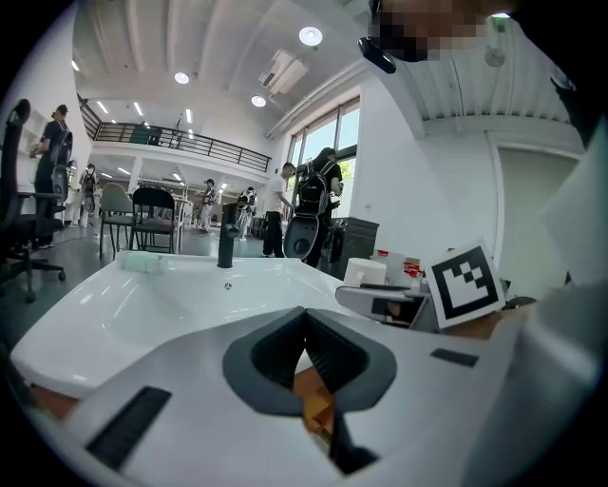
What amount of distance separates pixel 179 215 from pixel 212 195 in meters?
2.893

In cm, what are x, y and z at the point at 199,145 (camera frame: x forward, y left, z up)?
(410.3, 391.1, 362.7)

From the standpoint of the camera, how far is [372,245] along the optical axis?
5.813 feet

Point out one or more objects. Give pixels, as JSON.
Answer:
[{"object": "sink", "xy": [142, 305]}]

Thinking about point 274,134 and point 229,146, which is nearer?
point 229,146

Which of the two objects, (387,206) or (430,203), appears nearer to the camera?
(430,203)

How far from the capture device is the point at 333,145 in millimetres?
3542

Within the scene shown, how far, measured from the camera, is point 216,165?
461.5 centimetres

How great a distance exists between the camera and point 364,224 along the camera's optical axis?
1.703m

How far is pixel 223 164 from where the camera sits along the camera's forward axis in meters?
4.776

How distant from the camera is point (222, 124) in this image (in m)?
4.356

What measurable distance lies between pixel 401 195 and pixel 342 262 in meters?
1.464

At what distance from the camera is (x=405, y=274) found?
107.8 centimetres

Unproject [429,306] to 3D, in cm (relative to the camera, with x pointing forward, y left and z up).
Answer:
(10.0, -11.8, -6.1)

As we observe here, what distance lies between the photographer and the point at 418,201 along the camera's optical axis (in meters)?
1.724

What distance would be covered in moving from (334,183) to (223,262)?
4.180 feet

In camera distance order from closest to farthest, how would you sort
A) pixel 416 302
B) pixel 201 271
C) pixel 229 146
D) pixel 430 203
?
pixel 416 302, pixel 201 271, pixel 430 203, pixel 229 146

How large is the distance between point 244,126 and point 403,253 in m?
7.117
